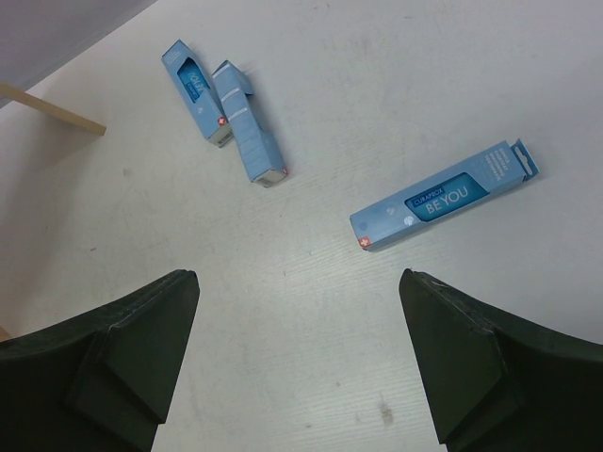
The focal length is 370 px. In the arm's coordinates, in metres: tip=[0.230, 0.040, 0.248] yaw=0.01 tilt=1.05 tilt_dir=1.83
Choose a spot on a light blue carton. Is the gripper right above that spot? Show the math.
Light blue carton: at (501, 167)
Where the gripper would land: (391, 272)
Offset right in the picture ≈ 0.103 m
Offset up in the picture ≈ 0.092 m
Picture right, in the arm's axes = (cos(yaw), sin(yaw)) = (cos(0.01), sin(0.01)) = (1.000, 0.010)
Picture up, in the arm's axes = (-sin(yaw), cos(yaw)) = (-0.010, 1.000)
Move = offset right * picture right + offset up * picture up = 0.103 * (1.000, 0.010) + 0.092 * (-0.010, 1.000) = (0.102, 0.093) m
Goal = tip + move = (0.230, 0.040) + (0.102, 0.093) = (0.332, 0.133) m
Distance to move = sqrt(0.102^2 + 0.093^2) = 0.138 m
Lined up (within 0.02 m)? 0.138 >= 0.02, so no
